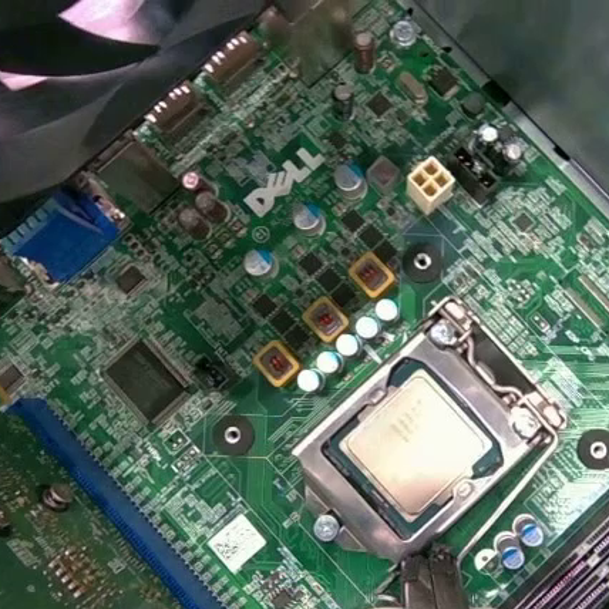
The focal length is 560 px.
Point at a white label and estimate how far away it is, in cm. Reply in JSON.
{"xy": [238, 541], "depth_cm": 16.2}
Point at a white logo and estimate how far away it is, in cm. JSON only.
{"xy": [261, 199], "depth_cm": 16.9}
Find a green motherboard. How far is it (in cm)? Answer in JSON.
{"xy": [554, 281], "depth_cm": 16.8}
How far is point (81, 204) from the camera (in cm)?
16.3
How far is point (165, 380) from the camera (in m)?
0.17
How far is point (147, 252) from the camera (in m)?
0.17
